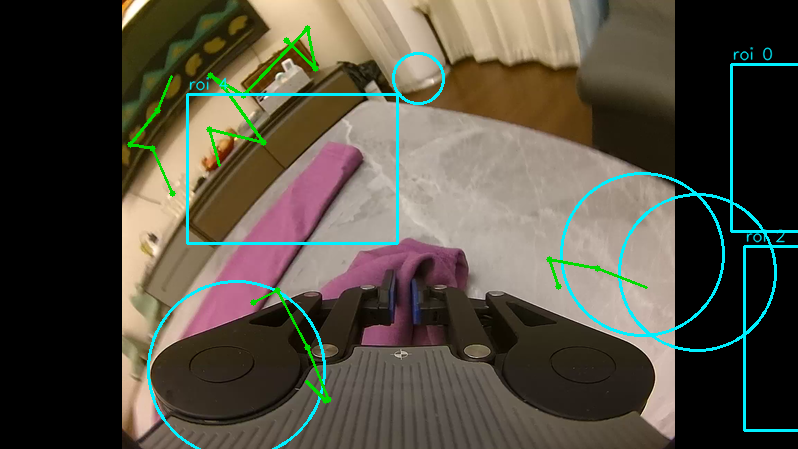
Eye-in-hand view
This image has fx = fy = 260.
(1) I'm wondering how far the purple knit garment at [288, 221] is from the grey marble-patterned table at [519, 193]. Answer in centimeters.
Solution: 29.0
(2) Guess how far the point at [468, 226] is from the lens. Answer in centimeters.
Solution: 21.4
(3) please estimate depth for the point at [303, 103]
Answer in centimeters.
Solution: 118.9
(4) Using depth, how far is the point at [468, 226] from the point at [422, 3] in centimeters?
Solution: 163.3
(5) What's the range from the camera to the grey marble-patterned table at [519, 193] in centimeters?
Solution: 20.6
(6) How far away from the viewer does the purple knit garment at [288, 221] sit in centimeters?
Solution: 33.1
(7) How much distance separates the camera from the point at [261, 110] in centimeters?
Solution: 134.8
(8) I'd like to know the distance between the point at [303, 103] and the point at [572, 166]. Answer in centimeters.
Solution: 134.4
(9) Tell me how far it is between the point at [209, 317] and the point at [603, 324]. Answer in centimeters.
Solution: 44.7
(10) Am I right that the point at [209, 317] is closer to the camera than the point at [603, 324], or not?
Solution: No
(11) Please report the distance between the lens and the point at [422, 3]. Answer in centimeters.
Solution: 114.0
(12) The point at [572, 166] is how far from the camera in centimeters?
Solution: 19.1
